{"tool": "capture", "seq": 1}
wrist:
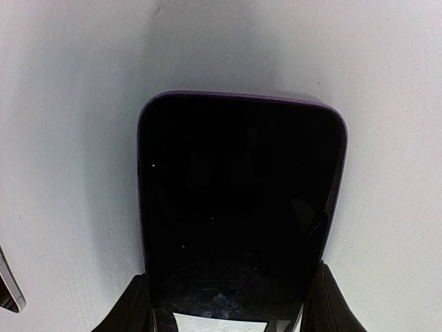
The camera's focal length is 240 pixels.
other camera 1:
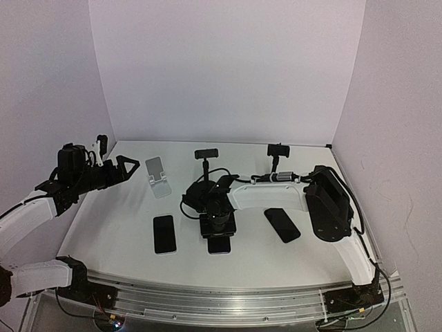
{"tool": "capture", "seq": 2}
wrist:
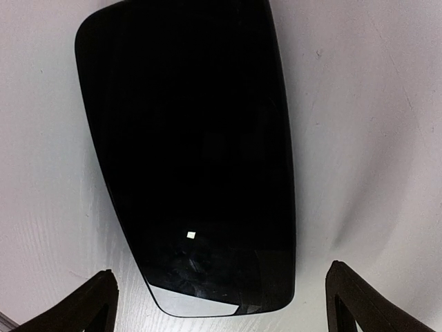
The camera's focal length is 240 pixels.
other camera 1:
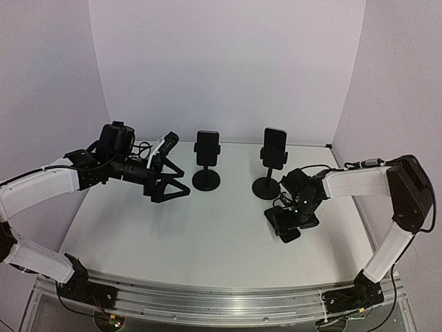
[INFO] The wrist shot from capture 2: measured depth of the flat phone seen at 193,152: 8.2 cm
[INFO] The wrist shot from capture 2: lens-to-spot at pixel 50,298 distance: 12.6 cm
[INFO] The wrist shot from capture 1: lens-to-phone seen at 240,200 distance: 8.0 cm
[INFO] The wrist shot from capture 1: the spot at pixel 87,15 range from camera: 7.3 cm
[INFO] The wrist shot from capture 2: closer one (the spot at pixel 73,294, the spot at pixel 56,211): the spot at pixel 73,294
